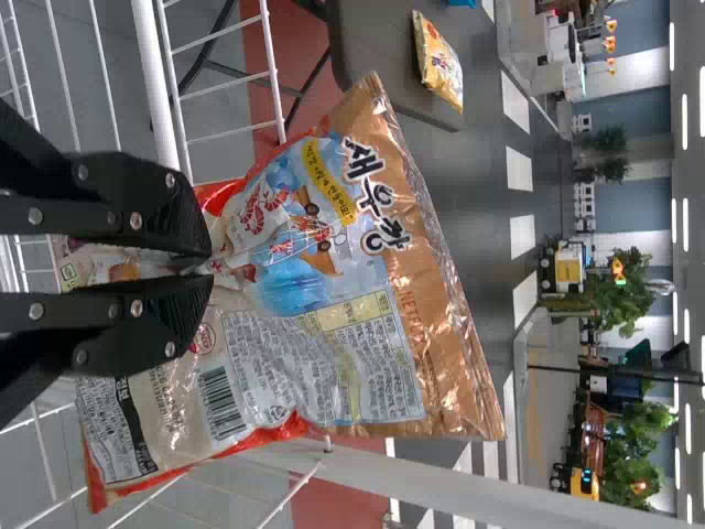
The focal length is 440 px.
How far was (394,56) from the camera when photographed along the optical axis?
995 mm

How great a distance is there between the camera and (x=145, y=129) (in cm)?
137.7

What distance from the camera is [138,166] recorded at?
133mm

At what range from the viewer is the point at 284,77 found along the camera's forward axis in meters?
1.826

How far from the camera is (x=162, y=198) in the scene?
142 millimetres

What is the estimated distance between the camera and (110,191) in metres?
0.123

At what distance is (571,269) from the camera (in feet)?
22.337

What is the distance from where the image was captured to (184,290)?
0.498ft

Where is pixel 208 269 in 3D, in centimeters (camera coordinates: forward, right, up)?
(17.2, -5.9, -0.3)

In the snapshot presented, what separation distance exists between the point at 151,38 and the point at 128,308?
0.716ft

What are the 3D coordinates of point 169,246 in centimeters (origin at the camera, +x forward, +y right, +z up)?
(14.7, -6.4, 0.5)

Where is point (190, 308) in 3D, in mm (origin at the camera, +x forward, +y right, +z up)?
(154, -59, -16)

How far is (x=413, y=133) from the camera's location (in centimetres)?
320.3
